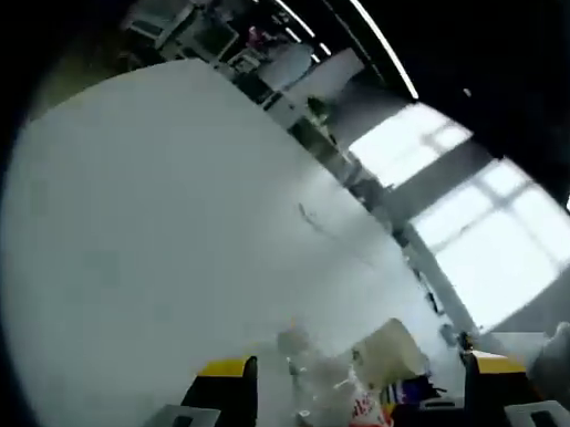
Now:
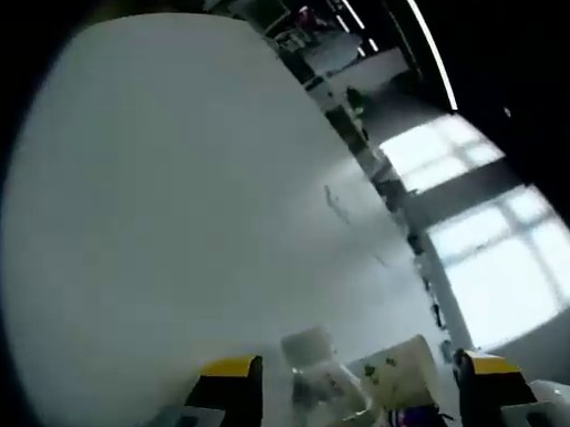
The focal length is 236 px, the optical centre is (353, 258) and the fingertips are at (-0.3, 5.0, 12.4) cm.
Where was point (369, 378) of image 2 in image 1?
[355, 361]
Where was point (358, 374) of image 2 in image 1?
[347, 359]
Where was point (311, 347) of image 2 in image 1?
[293, 341]
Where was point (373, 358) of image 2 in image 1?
[358, 344]
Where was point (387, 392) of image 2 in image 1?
[373, 370]
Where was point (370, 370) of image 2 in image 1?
[355, 353]
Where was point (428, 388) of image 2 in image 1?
[410, 363]
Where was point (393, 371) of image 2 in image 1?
[375, 351]
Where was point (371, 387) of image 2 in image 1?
[357, 368]
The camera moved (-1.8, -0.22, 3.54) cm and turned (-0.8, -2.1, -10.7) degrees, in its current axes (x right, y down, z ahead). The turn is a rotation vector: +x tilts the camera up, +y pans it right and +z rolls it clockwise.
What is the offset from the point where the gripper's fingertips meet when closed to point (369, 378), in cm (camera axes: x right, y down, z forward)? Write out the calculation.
Match in image 1: (355, 361)
Lens distortion: too large to triangulate
Estimated depth ≈ 17.2 cm
Right of the camera ≈ 1.2 cm
Down from the camera ≈ 9.7 cm
From the fingertips = (right, down, depth) - fingertips = (1.2, 9.7, 17.2) - (-0.3, 5.0, 12.4) = (1.5, 4.7, 4.8) cm
Would closing now pinch that exact spot? no
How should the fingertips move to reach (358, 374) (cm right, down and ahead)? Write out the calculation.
Match in image 1: (347, 359)
Lens distortion: too large to triangulate
Estimated depth ≈ 18.0 cm
Right of the camera ≈ 0.3 cm
Down from the camera ≈ 9.7 cm
From the fingertips = (right, down, depth) - fingertips = (0.3, 9.7, 18.0) - (-0.3, 5.0, 12.4) = (0.6, 4.7, 5.6) cm
Would closing now pinch that exact spot? no
